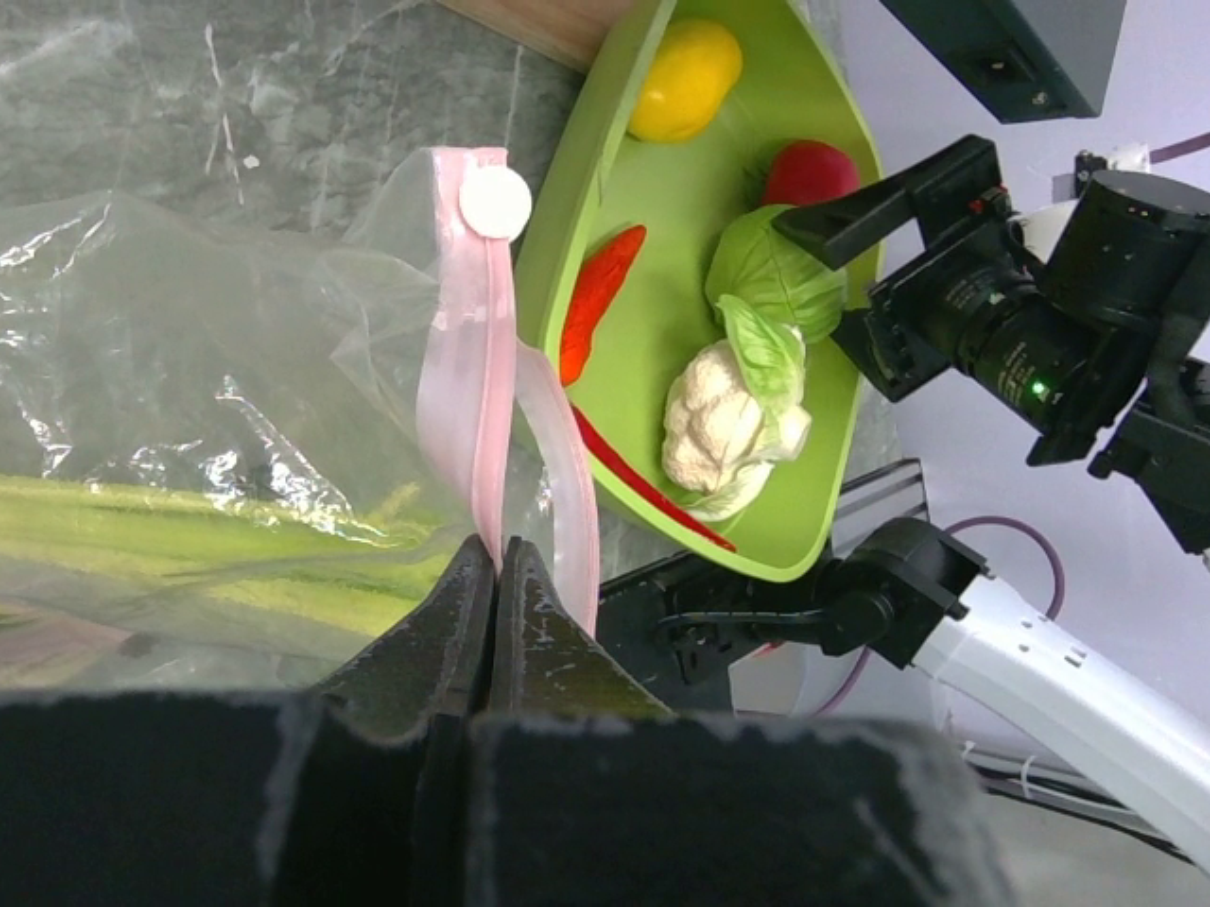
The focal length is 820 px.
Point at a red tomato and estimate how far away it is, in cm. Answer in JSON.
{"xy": [812, 169], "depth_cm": 57.3}
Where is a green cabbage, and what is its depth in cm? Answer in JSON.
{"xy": [768, 273], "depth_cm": 52.4}
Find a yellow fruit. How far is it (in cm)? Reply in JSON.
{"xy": [694, 70], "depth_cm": 49.4}
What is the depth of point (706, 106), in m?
0.51
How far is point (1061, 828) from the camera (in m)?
0.75
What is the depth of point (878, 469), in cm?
75.4
